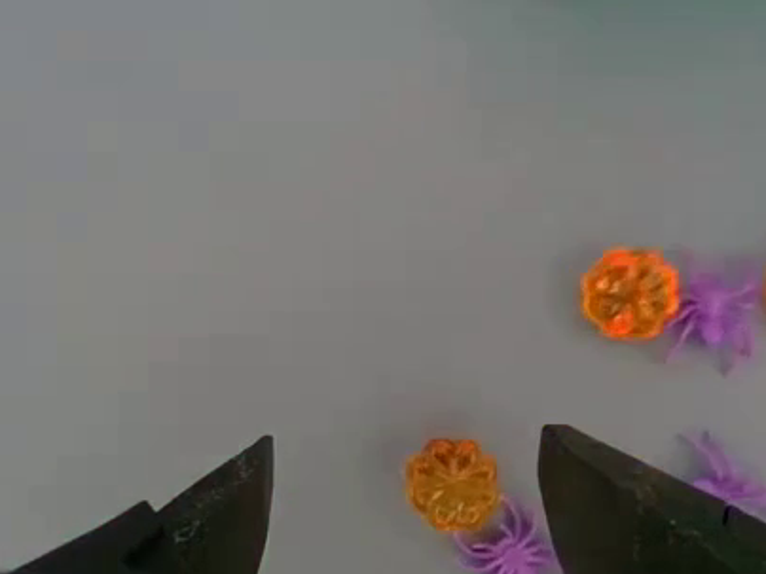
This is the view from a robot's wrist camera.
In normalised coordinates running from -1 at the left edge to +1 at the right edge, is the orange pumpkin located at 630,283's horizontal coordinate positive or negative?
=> positive
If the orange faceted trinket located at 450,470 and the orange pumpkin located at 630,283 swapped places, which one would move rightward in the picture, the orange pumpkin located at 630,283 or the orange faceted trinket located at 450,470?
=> the orange faceted trinket
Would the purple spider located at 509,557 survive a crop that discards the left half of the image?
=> yes
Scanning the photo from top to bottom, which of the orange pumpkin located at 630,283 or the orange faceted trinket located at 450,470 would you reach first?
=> the orange pumpkin
